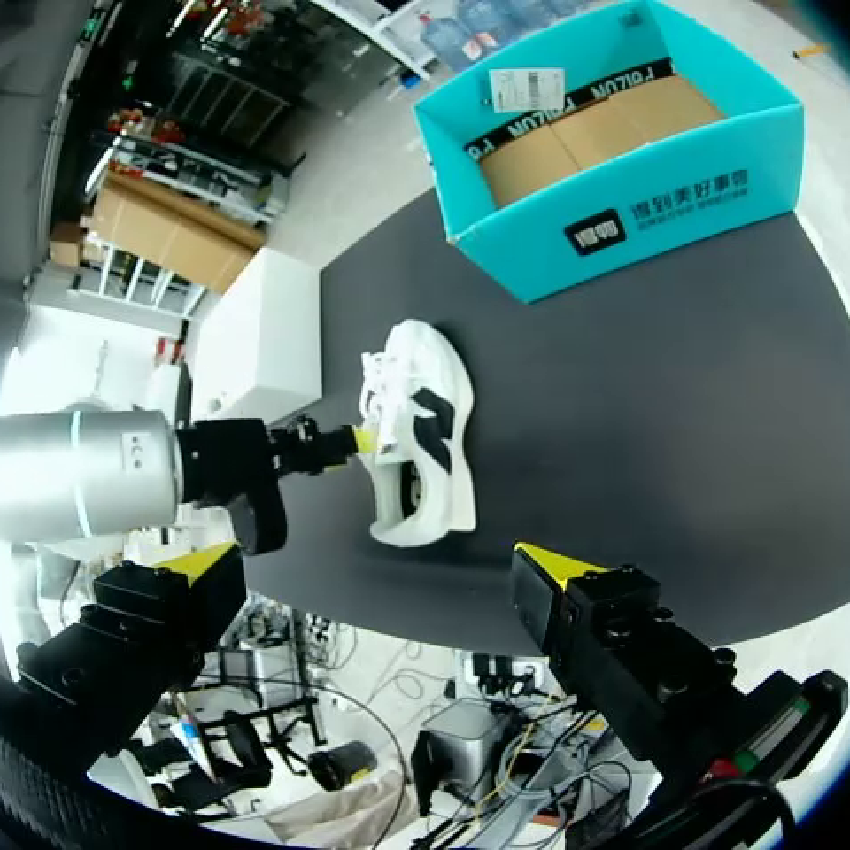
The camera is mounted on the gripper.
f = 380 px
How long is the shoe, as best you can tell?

About 28.1 cm

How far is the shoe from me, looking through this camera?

About 40.5 cm

